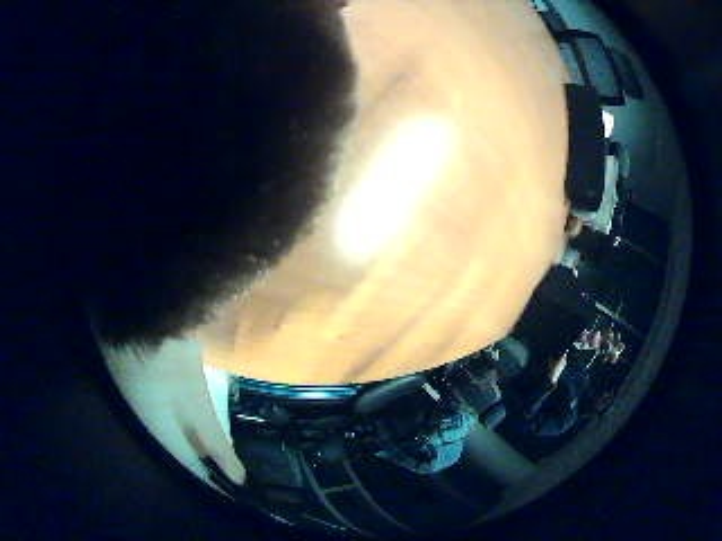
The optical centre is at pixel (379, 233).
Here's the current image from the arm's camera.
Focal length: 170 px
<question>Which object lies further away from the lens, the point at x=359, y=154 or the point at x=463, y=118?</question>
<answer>point at x=463, y=118</answer>
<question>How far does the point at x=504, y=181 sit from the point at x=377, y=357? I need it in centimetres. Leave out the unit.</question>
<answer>24.5</answer>
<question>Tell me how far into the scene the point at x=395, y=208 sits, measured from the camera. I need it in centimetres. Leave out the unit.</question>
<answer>11.0</answer>
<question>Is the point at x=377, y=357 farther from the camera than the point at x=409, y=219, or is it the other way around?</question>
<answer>point at x=377, y=357</answer>
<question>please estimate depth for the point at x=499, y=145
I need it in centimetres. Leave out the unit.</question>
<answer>13.7</answer>
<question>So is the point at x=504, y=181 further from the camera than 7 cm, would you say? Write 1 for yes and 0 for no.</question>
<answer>1</answer>
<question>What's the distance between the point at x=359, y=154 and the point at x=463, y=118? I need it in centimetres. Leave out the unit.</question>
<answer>9.2</answer>
